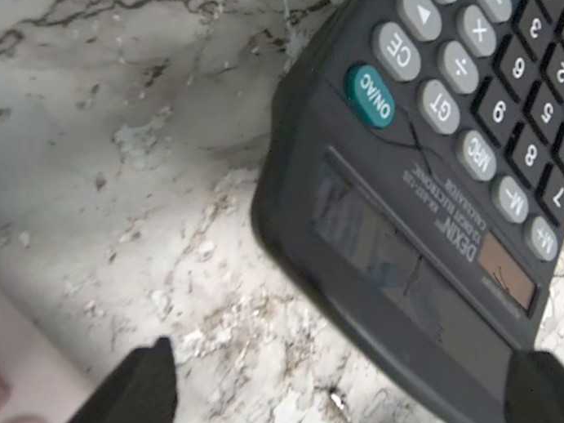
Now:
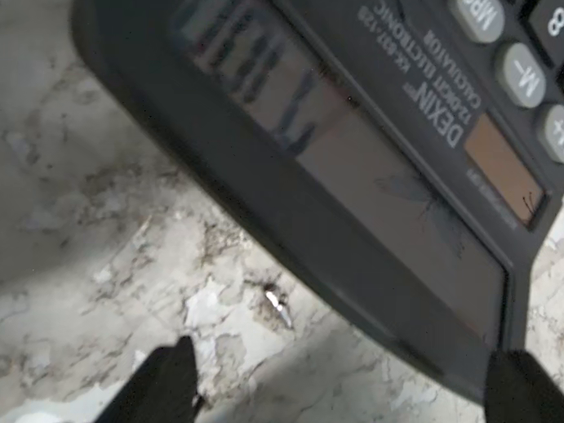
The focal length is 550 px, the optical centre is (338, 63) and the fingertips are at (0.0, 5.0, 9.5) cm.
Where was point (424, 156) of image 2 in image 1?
[453, 272]
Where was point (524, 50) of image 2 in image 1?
[511, 180]
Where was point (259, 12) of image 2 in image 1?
[347, 190]
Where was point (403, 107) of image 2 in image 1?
[436, 238]
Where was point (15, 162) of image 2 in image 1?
[157, 313]
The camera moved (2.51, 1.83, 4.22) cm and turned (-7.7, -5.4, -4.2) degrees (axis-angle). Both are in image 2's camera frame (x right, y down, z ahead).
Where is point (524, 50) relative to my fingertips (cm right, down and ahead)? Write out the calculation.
In image 1: (511, 180)
Lens distortion: small, but non-square pixels can throw off triangulation
Depth by eye ≈ 11.3 cm
Right of the camera = (x - centre x) * depth / focal length = (524 - 338) * 11.3 / 550 = 3.8 cm
Down from the camera = (y - centre y) * depth / focal length = (50 - 63) * 11.3 / 550 = -0.3 cm
From the fingertips = (right, down, depth) - fingertips = (3.8, -0.3, 11.3) - (0.0, 5.0, 9.5) = (3.8, -5.3, 1.8) cm
If I closed now, would that point be between the fingertips? no
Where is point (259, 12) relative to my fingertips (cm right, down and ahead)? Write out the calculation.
In image 1: (347, 190)
Lens distortion: small
With the camera's turn undone = (347, 190) rotated by (7.7, 5.4, 4.2) degrees = (392, 117)
Parallax in x = 392 - 259 = 133 px
Pixels from centre = 392 - 338 = 54 px
Depth = (focal length * move right - pixels from centre * move ahead) / parallax = (550 * 2.51 - 54 * 4.22) / 133 = (1380.5 - 227.88) / 133 = 1152.62 / 133 = 8.7 cm
Right of the camera = (x - centre x) * depth / focal length = (259 - 338) * 8.7 / 550 = -1.2 cm
Down from the camera = (y - centre y) * depth / focal length = (12 - 63) * 8.7 / 550 = -0.8 cm
From the fingertips = (right, down, depth) - fingertips = (-1.2, -0.8, 8.7) - (0.0, 5.0, 9.5) = (-1.2, -5.8, -0.8) cm
If I closed now, would that point be between the fingertips? no
